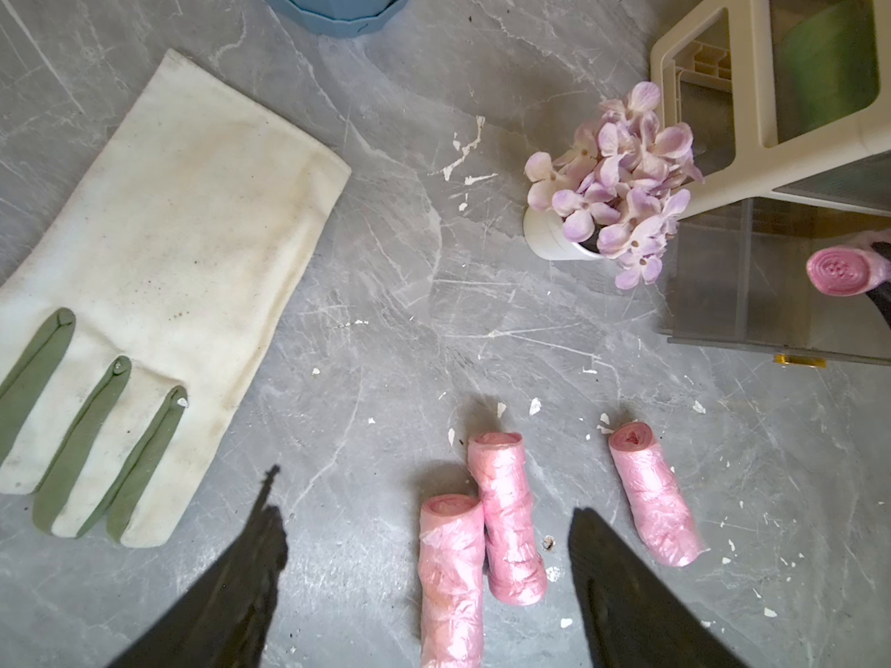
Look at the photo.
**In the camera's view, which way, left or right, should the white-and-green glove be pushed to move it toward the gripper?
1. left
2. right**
2

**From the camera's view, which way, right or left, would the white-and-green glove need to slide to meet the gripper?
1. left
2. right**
2

